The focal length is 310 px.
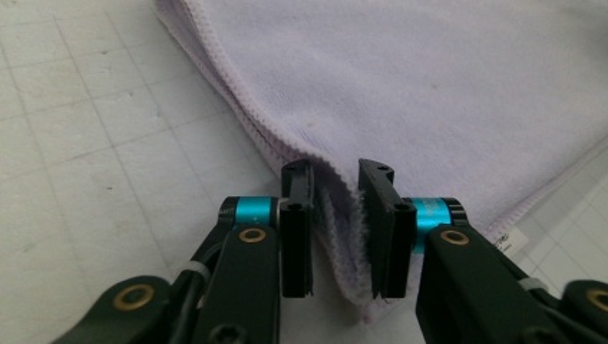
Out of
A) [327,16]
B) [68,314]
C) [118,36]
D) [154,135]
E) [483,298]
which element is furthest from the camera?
[327,16]

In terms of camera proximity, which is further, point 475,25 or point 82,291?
point 475,25

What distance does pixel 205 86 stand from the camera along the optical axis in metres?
0.130

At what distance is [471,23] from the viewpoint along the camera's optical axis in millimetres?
193

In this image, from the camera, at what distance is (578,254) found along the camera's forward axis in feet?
0.445

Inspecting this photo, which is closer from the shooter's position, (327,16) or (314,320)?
(314,320)

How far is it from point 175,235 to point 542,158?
6.46 inches

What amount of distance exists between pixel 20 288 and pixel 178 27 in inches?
4.26

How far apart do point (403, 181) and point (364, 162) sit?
0.025 m

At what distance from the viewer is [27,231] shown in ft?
0.280

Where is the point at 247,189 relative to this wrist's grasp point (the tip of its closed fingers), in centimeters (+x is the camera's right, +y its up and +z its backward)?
(-3.0, 0.0, 0.3)

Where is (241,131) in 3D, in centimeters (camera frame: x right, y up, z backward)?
(-2.3, 1.5, -11.9)

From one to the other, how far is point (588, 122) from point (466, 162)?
0.375ft

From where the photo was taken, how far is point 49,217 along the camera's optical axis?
89 mm

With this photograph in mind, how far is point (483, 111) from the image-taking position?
155 mm

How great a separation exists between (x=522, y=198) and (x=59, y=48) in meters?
0.202

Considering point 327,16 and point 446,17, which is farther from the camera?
point 446,17

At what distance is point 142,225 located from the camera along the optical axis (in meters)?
0.094

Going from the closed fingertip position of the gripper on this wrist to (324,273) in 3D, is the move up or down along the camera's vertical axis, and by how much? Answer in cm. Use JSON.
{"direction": "down", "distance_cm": 2.3}

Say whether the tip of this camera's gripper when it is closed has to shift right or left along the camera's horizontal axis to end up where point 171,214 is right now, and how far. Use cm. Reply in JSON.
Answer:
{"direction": "left", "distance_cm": 5.2}

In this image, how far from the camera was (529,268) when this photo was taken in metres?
0.120

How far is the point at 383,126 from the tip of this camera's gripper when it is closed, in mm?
34

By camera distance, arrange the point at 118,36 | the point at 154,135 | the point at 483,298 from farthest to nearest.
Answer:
the point at 118,36
the point at 154,135
the point at 483,298

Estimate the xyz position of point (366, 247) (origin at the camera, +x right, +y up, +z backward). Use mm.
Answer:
(17, -21, -84)

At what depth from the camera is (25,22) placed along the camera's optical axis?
12.4cm

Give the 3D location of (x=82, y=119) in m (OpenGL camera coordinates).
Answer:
(-0.077, 0.018, -0.108)
